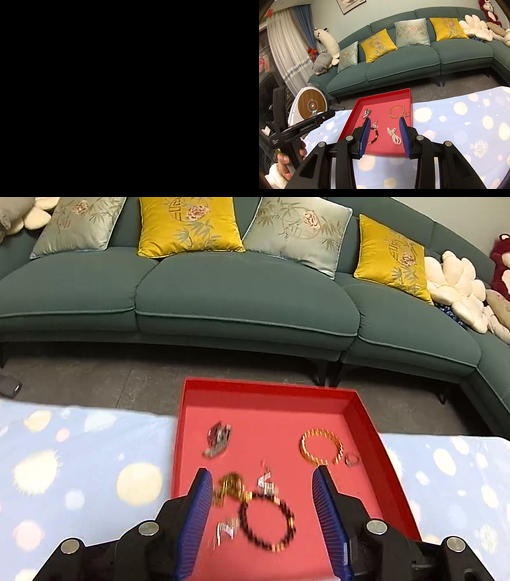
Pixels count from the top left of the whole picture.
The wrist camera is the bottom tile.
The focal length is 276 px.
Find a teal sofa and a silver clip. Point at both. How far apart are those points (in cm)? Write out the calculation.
Teal sofa: pixel (236, 299), depth ≈ 74.8 cm
Silver clip: pixel (218, 440), depth ≈ 31.8 cm
Gap in the image plane ≈ 34.6 cm
Depth gap = 74.8 − 31.8 = 43.0 cm
Straight-line distance = √(gap in the image plane² + depth gap²) = √(34.6² + 43.0²) = 55.2 cm
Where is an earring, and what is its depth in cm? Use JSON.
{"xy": [269, 484], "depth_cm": 30.2}
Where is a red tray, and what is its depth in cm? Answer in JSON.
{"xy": [267, 391], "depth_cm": 36.1}
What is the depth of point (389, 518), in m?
0.279
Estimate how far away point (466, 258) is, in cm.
124.2
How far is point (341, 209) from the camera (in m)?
0.982
